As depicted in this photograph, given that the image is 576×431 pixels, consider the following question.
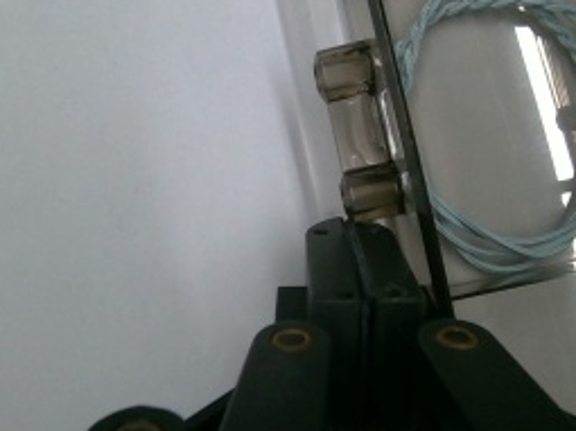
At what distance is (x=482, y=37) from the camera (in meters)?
0.117

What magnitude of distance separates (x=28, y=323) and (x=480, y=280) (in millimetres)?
103

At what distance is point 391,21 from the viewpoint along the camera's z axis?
117 mm

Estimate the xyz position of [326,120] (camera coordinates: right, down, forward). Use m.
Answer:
(0.009, -0.022, 0.114)

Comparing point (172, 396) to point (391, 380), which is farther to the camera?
point (172, 396)

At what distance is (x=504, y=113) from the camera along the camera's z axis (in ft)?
0.378

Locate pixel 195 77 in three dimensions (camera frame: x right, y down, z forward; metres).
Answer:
(-0.022, -0.032, 0.116)

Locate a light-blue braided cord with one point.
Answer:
(552, 122)

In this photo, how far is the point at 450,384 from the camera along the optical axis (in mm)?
59

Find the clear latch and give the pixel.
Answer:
(358, 122)

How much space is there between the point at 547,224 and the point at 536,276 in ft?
0.041

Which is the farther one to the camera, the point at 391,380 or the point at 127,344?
the point at 127,344

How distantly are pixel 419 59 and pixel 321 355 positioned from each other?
81 mm

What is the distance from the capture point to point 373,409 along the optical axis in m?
0.076

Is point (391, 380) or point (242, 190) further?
point (242, 190)

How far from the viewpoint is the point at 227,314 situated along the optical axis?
111 mm

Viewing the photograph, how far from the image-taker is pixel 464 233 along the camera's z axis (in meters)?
0.113

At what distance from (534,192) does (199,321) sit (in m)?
0.083

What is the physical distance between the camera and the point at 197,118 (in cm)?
11.5
